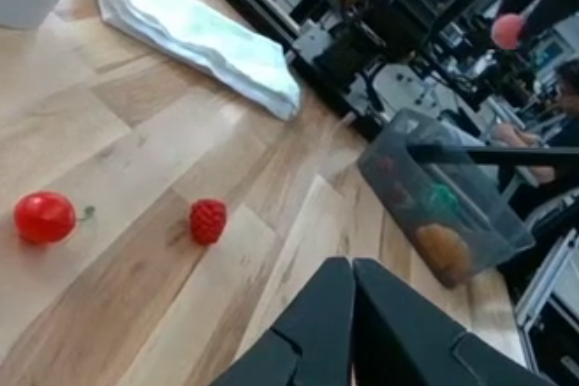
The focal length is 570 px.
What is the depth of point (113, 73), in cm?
40.9
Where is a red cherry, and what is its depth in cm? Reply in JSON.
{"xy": [44, 215], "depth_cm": 25.1}
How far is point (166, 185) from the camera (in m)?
0.365
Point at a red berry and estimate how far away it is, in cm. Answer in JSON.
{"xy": [208, 208], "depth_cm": 34.9}
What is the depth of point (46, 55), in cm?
36.5
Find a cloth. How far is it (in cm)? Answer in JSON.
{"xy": [150, 7], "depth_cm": 48.9}
